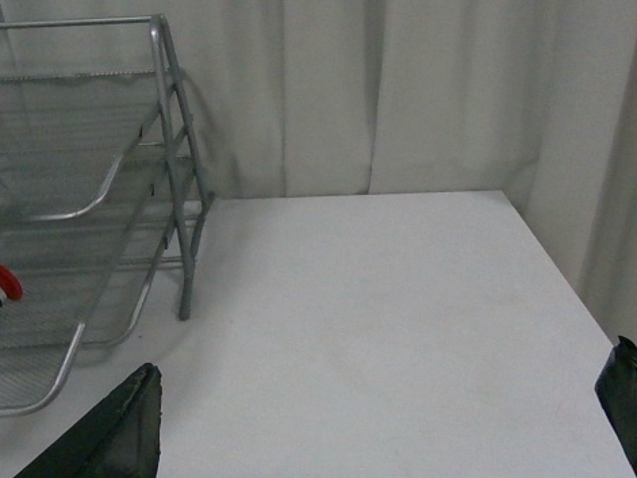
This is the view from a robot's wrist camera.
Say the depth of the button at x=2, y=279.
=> 0.393 meters.
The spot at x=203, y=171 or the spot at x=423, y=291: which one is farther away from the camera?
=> The spot at x=203, y=171.
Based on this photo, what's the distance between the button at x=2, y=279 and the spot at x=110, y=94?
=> 0.348 meters.
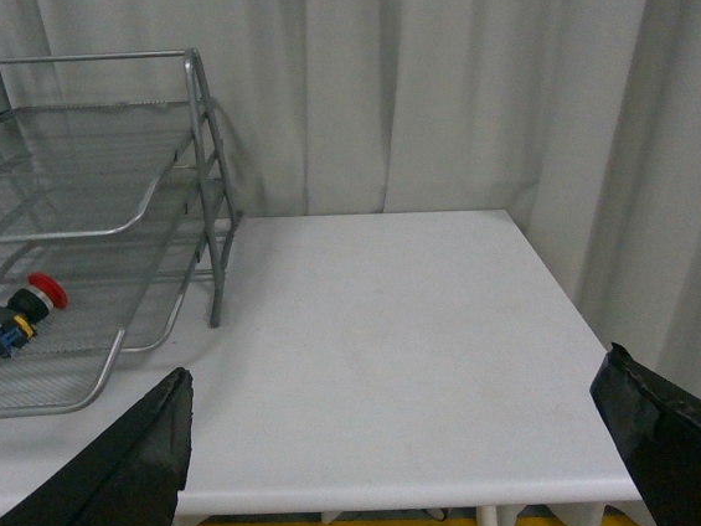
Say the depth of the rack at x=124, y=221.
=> 0.397 meters.
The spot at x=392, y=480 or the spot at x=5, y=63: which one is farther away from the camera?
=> The spot at x=5, y=63.
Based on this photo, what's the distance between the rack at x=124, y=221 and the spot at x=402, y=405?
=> 0.286 meters.
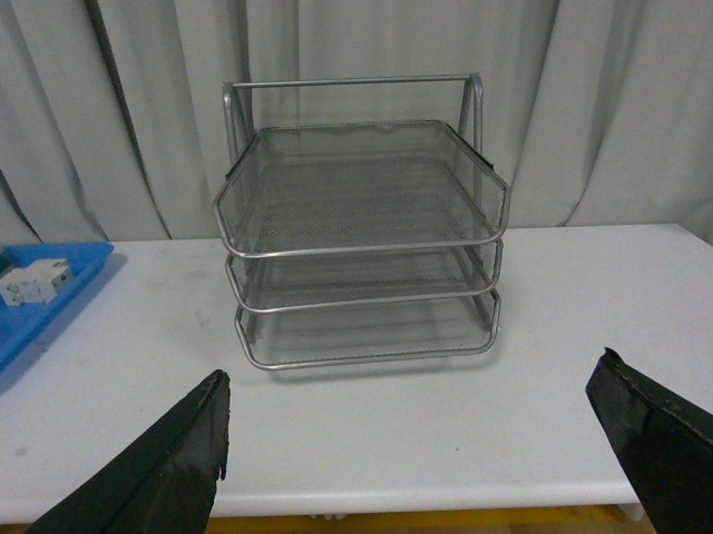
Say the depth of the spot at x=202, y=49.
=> 0.576 meters.
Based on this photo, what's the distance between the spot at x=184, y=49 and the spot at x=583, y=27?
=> 0.523 meters.
